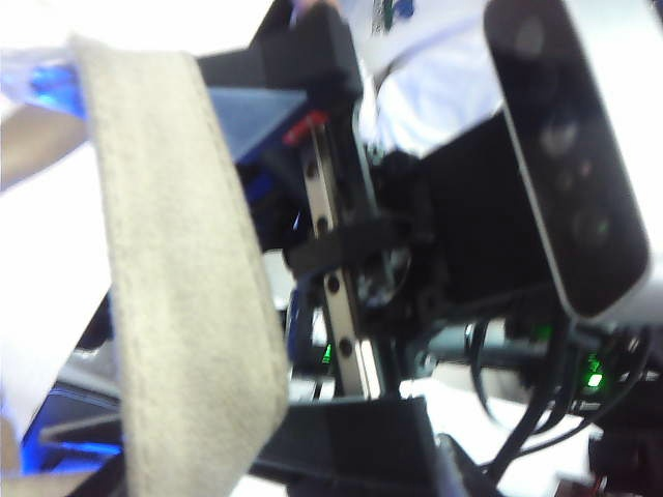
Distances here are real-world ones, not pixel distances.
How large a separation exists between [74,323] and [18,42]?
0.222 metres

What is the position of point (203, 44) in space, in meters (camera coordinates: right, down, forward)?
(-0.146, -0.220, 0.505)

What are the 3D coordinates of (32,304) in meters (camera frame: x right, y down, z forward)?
(-0.219, 0.039, 0.336)

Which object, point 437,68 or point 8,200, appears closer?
point 8,200

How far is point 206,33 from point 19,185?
10.47 inches

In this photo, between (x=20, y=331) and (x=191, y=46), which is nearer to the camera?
(x=20, y=331)

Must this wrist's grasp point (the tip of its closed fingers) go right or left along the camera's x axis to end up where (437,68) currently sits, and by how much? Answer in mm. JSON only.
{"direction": "right", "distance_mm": 132}

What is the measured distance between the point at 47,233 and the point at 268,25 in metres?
0.385

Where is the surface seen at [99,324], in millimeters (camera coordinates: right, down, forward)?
(-189, 59, 372)

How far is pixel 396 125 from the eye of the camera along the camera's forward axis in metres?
0.647

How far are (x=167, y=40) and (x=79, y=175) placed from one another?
0.585ft

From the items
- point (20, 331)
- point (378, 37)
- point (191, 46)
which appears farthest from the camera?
point (378, 37)

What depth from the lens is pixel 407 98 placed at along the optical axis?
0.630m

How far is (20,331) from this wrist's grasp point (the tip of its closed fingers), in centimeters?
31.6

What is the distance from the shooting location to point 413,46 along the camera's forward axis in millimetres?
625

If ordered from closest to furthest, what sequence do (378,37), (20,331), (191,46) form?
(20,331) → (191,46) → (378,37)

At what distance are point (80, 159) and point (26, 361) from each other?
16.1cm

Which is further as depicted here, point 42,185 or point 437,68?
point 437,68

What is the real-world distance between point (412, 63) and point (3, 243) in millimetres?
505

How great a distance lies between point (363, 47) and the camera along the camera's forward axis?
693 millimetres

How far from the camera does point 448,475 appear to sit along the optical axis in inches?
3.36

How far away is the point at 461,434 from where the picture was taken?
696mm

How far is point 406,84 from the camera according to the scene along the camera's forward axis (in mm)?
629

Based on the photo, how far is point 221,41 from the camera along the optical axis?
0.526 metres

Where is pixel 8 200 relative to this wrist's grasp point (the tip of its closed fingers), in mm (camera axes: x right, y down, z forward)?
(-229, -73, 244)

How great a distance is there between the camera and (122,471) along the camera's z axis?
80mm
